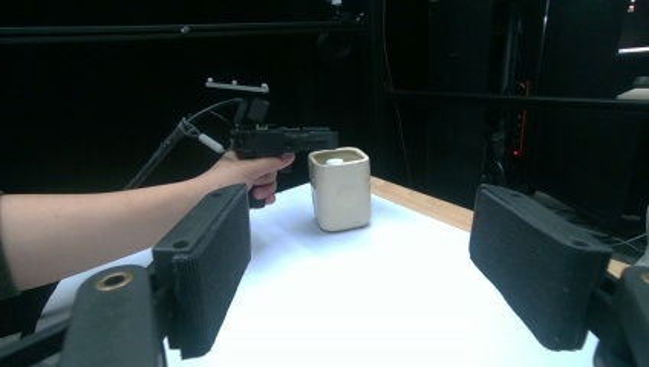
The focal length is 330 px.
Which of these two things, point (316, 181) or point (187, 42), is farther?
point (187, 42)

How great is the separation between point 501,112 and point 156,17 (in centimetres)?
182.6

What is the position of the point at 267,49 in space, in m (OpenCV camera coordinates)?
(-0.217, -0.507, 1.258)

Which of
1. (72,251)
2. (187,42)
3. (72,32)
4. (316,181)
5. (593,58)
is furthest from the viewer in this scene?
(593,58)

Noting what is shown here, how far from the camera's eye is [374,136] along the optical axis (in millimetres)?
1573

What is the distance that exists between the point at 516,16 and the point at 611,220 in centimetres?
114.8

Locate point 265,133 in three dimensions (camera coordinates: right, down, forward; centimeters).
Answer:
(-7.2, -6.1, 41.0)

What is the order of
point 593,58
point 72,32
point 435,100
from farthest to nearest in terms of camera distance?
point 593,58
point 435,100
point 72,32

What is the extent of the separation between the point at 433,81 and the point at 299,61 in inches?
26.90

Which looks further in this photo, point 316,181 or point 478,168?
point 478,168

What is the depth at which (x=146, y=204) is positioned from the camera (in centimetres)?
37.7

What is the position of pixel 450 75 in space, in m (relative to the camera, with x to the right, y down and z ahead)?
(0.585, -0.498, 1.534)

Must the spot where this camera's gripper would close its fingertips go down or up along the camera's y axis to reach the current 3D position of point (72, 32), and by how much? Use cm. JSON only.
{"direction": "up", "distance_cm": 38.3}

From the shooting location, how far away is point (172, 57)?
42.20 inches

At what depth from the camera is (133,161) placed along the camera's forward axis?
1.078m

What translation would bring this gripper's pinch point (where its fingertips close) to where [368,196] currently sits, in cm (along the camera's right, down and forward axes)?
(5.6, 1.3, 38.0)

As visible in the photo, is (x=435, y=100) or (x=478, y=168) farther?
(x=478, y=168)

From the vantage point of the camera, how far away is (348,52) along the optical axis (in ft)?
4.791

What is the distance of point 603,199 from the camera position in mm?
1550

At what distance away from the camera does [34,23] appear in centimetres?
87.3

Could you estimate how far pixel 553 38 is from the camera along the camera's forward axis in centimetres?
175.2

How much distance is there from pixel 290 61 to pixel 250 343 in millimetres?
1198

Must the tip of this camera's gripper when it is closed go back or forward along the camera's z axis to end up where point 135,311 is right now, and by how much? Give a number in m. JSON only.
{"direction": "back", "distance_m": 0.056}

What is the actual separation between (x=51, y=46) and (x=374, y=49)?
1.115 meters

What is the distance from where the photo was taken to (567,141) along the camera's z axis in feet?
5.751

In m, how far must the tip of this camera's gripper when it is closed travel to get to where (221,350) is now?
0.266

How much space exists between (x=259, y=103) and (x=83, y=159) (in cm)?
86.9
